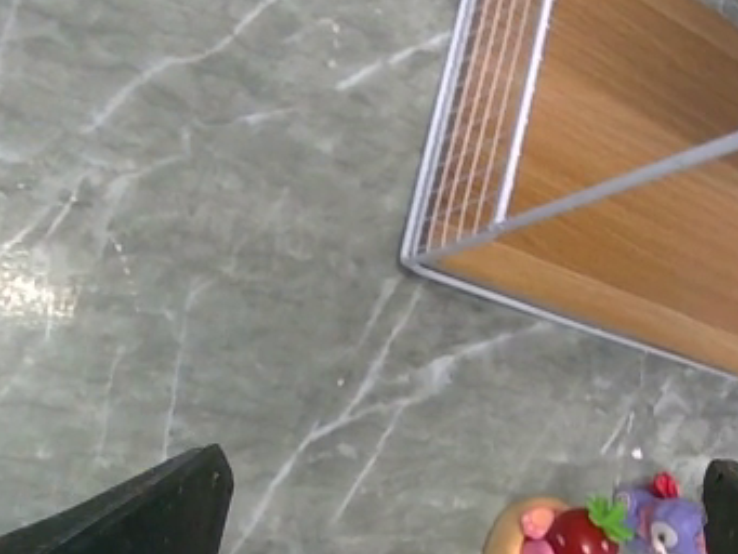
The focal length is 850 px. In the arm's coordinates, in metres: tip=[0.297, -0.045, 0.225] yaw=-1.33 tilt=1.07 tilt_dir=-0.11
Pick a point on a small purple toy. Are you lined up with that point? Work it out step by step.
Small purple toy: pixel (667, 524)
Where the gripper would land if lowered straight down: (195, 452)
Offset right in the picture ≈ 0.205 m
Offset up in the picture ≈ -0.033 m
Picture right, in the arm's axes = (cos(yaw), sin(yaw)) = (cos(-1.33), sin(-1.33)) = (0.238, -0.971)
Picture up, in the arm's axes = (-sin(yaw), cos(yaw)) = (0.971, 0.238)
Move = offset right × picture right + offset up × picture up = 0.205 × (0.238, -0.971) + (-0.033) × (0.971, 0.238) = (0.017, -0.207) m
Goal = tip + move = (0.297, -0.045) + (0.017, -0.207) = (0.314, -0.252) m
Distance to move = √(0.017² + (-0.207)²) = 0.208 m
Lined up (within 0.02 m)? 0.208 ≥ 0.02, so no
